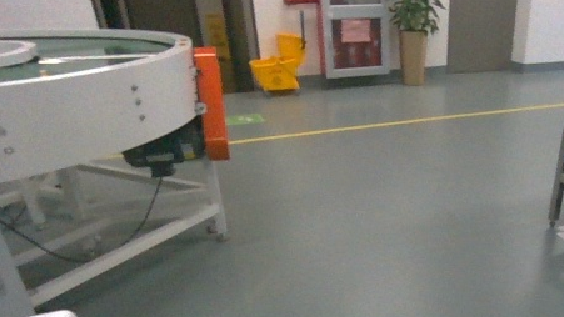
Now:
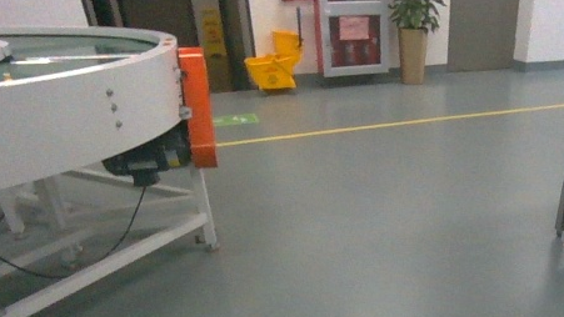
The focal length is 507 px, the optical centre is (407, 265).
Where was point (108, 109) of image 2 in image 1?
[133, 103]
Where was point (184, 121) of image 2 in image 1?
[199, 116]
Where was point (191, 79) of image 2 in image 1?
[206, 77]
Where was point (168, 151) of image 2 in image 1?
[184, 144]
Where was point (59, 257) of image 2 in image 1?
[80, 245]
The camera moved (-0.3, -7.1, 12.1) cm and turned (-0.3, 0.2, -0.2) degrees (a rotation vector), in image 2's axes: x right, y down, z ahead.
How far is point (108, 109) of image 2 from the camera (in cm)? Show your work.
In image 1: (133, 103)
Lens distortion: small
With the camera's turn undone = (133, 103) rotated by (0.3, -0.2, 0.2) degrees = (131, 99)
Disparity in x = 131 - 108 = 23 px
Pixels from centre = 131 - 407 = -276 px
Depth = (focal length × move right - pixels from centre × move ahead) / disparity = (507 × (-0.3) - (-276) × 12.1) / 23 = (-152.1 - (-3339.6)) / 23 = 3187.5 / 23 = 138.6 cm
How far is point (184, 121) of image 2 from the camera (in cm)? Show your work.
In image 1: (199, 116)
Lens distortion: small
With the camera's turn undone = (199, 116) rotated by (0.3, -0.2, 0.2) degrees = (197, 112)
Disparity in x = 197 - 184 = 13 px
Pixels from centre = 197 - 407 = -210 px
Depth = (focal length × move right - pixels from centre × move ahead) / disparity = (507 × (-0.3) - (-210) × 12.1) / 13 = (-152.1 - (-2541)) / 13 = 2388.9 / 13 = 183.8 cm
